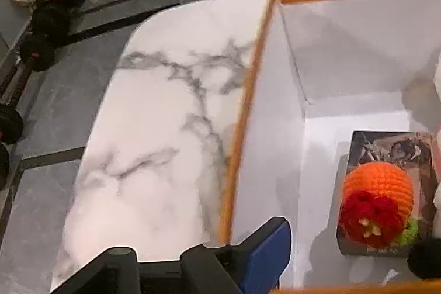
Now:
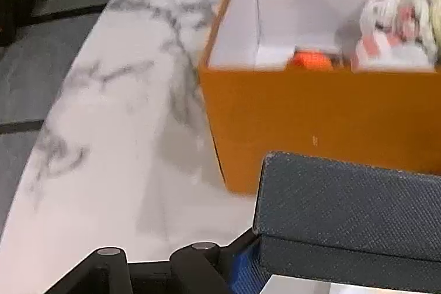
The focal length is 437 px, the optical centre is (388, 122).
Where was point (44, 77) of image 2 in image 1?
[87, 99]
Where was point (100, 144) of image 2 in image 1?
hidden
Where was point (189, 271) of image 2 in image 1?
on the gripper
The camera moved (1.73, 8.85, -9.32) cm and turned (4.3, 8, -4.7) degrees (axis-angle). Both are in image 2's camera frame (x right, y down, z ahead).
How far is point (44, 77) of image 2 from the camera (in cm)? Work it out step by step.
Same point in image 1: (87, 99)
Lens distortion: too large to triangulate
Depth by eye ≈ 133.7 cm
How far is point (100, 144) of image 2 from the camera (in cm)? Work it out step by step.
Same point in image 1: hidden, so can't triangulate
Depth by eye ≈ 30.3 cm
